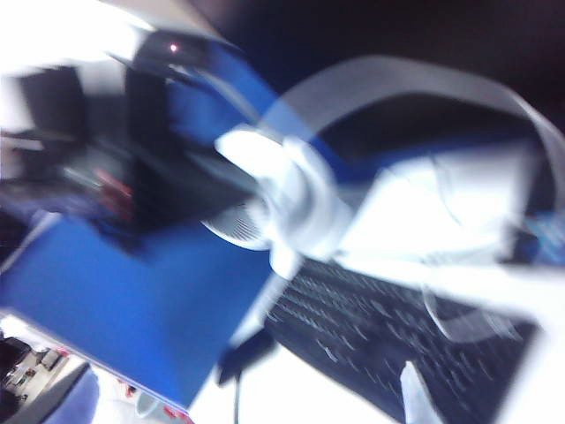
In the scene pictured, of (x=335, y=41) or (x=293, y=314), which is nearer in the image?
(x=335, y=41)

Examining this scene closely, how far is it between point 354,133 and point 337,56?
0.406 feet

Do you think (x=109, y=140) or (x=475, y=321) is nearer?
(x=109, y=140)

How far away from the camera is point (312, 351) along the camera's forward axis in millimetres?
547

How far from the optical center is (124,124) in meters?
0.22

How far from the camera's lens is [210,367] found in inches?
31.56

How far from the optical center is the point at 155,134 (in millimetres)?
226

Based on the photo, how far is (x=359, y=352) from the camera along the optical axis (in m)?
0.48

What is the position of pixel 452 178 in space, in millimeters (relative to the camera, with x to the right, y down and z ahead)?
(244, -47, 596)

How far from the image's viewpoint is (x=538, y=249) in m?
0.41

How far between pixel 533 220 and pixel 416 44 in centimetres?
23.8

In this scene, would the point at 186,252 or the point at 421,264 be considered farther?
the point at 186,252

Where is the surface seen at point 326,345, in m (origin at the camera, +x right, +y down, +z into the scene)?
(0.051, 0.180, 0.535)

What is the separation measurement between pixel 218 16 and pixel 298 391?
47.6cm

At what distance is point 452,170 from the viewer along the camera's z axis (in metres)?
0.61

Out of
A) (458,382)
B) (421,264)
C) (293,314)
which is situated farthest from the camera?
(293,314)

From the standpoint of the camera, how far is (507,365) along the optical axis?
360mm

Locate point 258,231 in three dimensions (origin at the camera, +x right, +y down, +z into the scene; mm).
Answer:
(-55, 39, 745)

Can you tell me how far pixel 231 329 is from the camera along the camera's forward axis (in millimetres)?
813

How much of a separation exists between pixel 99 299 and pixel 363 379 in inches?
19.28

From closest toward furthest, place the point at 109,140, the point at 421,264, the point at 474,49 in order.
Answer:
the point at 109,140 → the point at 474,49 → the point at 421,264

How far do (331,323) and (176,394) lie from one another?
16.21 inches

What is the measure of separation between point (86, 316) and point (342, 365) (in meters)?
0.47
